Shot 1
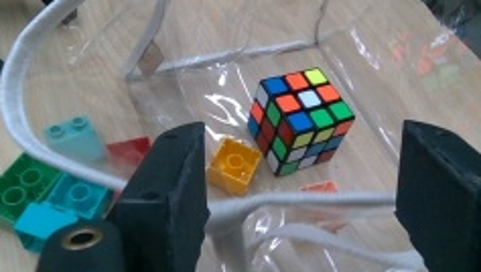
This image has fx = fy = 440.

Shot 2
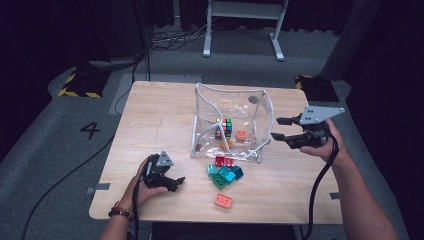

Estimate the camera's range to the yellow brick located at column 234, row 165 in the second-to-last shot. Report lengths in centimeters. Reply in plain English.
Seen from the camera, the yellow brick located at column 234, row 165 in the second-to-last shot lies at a depth of 33.7 cm.

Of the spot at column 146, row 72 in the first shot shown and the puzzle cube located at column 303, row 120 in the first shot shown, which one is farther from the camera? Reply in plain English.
Comparing how far the puzzle cube located at column 303, row 120 in the first shot shown and the spot at column 146, row 72 in the first shot shown are from the camera, the farther is the spot at column 146, row 72 in the first shot shown.

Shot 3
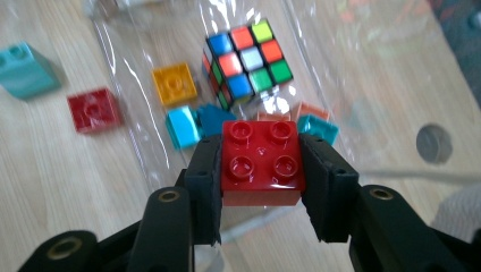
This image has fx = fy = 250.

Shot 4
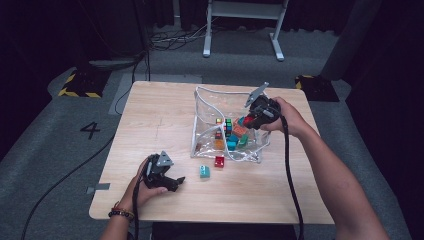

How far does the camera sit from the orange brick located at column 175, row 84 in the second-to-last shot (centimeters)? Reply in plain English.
Along the camera's viewing axis, the orange brick located at column 175, row 84 in the second-to-last shot is 22.1 cm out.

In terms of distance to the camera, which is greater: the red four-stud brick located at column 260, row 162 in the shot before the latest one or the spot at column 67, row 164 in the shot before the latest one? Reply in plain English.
Comparing the spot at column 67, row 164 in the shot before the latest one and the red four-stud brick located at column 260, row 162 in the shot before the latest one, the more distant object is the spot at column 67, row 164 in the shot before the latest one.

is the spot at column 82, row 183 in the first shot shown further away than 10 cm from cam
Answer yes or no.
Yes

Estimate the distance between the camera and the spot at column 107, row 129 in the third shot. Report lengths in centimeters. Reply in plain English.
The distance between the lens and the spot at column 107, row 129 in the third shot is 22.1 cm.

